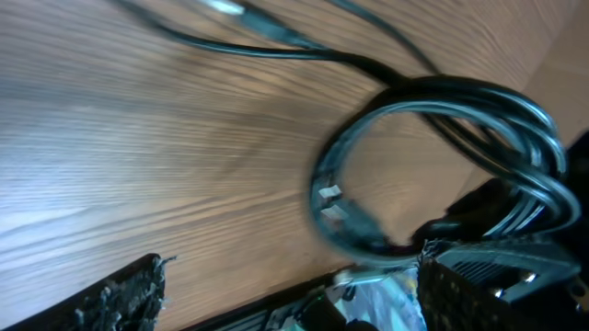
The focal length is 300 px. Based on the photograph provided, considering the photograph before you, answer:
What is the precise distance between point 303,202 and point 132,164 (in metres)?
0.23

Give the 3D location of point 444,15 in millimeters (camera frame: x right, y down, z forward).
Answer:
(193, -196, 384)

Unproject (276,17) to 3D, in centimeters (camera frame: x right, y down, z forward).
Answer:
(-1.5, -12.2, 24.5)

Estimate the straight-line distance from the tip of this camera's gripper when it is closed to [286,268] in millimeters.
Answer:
390

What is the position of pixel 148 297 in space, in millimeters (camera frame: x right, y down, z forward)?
(-42, 38, 85)

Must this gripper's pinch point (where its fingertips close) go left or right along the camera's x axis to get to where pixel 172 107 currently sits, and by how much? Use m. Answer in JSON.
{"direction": "left", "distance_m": 0.094}

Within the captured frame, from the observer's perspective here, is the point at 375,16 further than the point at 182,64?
Yes

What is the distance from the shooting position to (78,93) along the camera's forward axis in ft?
0.62

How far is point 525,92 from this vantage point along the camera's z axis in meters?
0.76

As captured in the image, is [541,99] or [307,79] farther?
[541,99]

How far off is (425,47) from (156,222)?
0.39 metres

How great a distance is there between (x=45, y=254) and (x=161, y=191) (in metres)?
0.09

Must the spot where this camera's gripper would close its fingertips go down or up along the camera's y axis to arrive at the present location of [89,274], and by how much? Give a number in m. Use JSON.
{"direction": "down", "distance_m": 0.061}

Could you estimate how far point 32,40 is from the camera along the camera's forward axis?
0.16 meters

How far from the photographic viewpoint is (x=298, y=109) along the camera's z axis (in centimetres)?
31.2

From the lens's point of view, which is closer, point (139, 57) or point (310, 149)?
point (139, 57)

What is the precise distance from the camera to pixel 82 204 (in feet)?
0.74

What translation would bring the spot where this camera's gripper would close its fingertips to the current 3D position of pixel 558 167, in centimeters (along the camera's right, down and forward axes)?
(12.8, -3.3, 4.8)

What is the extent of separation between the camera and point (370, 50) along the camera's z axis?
0.33 m

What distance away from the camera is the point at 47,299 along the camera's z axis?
0.811 ft

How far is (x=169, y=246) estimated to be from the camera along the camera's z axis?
299 mm

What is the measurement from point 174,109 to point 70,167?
0.08 meters

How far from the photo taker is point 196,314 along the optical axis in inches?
15.13

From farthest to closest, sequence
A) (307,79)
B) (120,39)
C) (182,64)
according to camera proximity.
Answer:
(307,79), (182,64), (120,39)

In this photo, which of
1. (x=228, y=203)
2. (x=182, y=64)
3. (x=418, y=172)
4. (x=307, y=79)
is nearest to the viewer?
(x=182, y=64)

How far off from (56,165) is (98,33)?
93 millimetres

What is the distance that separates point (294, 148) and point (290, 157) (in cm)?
1.2
